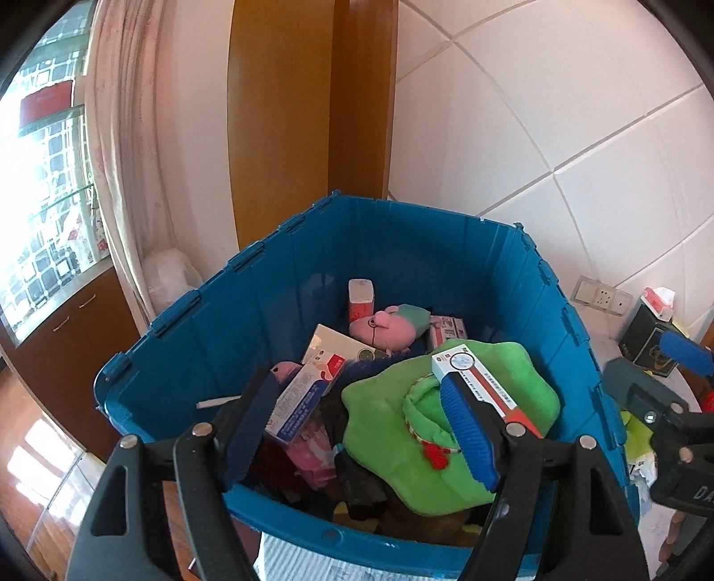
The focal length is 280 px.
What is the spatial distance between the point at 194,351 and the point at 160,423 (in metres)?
0.08

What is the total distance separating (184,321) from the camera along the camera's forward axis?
21.7 centimetres

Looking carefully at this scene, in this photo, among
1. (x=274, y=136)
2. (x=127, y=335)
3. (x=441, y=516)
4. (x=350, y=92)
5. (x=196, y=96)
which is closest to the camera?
(x=441, y=516)

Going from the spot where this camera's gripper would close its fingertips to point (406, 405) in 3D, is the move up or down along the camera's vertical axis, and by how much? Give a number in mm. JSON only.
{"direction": "down", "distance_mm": 66}

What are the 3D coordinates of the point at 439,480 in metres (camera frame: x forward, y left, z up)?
(0.189, -0.070, -0.151)

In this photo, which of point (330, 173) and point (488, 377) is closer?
point (488, 377)

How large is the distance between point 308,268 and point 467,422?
1.303 ft

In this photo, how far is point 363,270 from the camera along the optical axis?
2.097 feet

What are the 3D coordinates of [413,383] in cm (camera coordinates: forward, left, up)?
(27.6, -6.0, -8.6)

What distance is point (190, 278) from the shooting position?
952mm

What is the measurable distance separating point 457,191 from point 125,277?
1.22m

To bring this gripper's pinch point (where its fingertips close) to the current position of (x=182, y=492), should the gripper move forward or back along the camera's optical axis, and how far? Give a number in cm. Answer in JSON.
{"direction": "back", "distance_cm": 8.5}

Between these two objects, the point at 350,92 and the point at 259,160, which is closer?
the point at 350,92

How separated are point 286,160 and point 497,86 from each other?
562mm

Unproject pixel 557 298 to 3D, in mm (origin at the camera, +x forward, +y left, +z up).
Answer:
(270, -246, 3)

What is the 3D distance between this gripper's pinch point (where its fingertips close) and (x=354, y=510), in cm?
13.9

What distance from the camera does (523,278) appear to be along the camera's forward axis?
396 millimetres

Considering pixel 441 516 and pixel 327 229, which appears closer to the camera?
pixel 441 516

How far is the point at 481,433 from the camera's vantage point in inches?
2.95

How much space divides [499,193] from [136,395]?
2.594 ft

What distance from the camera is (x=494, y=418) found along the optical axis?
0.263 feet

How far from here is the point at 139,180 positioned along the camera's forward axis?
782 millimetres

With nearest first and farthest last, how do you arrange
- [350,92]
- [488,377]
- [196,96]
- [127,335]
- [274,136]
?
[488,377] → [350,92] → [274,136] → [196,96] → [127,335]

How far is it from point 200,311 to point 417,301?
1.667 ft

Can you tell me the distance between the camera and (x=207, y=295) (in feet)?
0.80

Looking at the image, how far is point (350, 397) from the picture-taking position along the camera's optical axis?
27.5 centimetres

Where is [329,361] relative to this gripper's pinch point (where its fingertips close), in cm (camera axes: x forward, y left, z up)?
(20.5, 3.4, -4.0)
